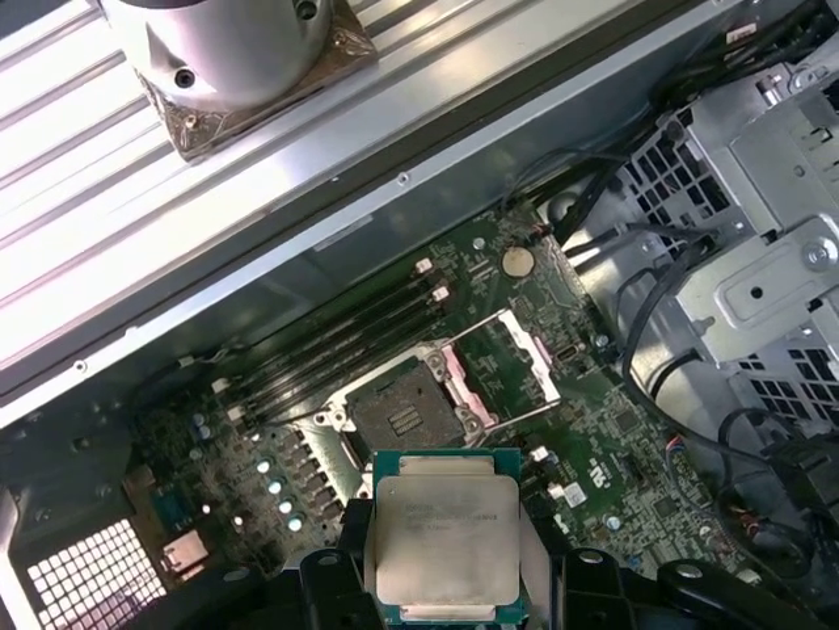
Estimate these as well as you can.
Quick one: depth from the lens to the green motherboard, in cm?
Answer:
33.6
